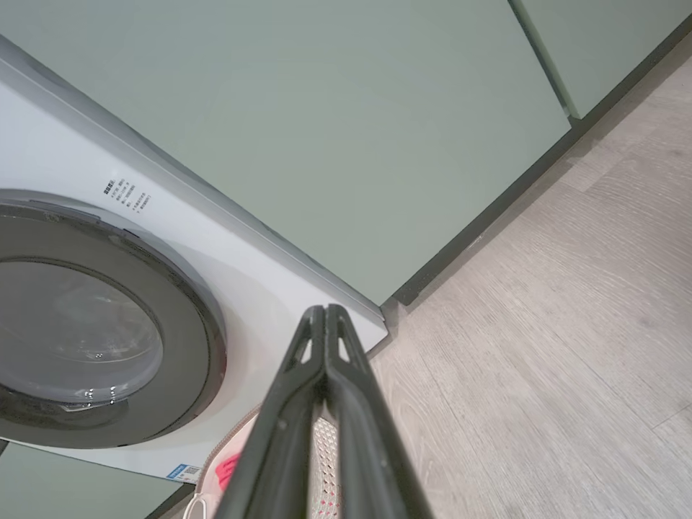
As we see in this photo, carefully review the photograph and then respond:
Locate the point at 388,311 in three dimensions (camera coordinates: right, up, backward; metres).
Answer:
(0.092, -0.113, -0.759)

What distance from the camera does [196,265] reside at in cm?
50.1

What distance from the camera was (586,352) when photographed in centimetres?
46.0

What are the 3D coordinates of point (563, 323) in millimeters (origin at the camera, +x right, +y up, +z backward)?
(304, -90, -501)

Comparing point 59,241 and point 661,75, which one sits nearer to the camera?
point 59,241

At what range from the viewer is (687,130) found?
535 mm

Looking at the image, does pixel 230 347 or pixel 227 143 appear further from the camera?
pixel 230 347

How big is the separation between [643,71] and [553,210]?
248 mm

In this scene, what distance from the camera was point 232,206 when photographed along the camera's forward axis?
0.493 metres

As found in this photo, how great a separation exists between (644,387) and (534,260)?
245mm

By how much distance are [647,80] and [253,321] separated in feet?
2.588

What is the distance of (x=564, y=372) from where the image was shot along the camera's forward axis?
0.463 metres

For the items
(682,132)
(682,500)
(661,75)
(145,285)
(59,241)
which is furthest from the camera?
(661,75)

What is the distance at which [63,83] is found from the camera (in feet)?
1.251

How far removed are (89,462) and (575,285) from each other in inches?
38.54

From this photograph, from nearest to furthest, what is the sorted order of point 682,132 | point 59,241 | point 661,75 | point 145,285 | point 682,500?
point 682,500 < point 59,241 < point 145,285 < point 682,132 < point 661,75

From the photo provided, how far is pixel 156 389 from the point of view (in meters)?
0.572

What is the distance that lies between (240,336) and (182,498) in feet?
2.141

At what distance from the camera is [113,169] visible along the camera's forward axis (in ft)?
1.353

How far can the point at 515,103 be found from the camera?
53.2 centimetres

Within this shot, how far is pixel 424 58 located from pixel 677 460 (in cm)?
52.6

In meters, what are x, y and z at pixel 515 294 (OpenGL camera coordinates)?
(0.274, -0.058, -0.583)

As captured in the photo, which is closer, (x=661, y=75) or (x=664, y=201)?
(x=664, y=201)
